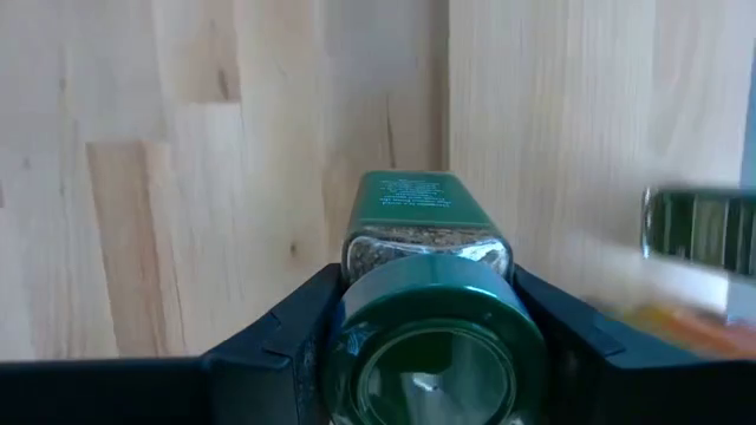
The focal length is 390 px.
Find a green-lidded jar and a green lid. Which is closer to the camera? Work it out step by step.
Green-lidded jar: pixel (418, 216), depth ~ 9.8 cm
Green lid: pixel (437, 353), depth ~ 7.0 cm
Comparison: 7.0 < 9.8
Closer to the camera: green lid
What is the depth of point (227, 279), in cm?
23.9
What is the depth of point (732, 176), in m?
0.242
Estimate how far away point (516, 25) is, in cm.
20.5
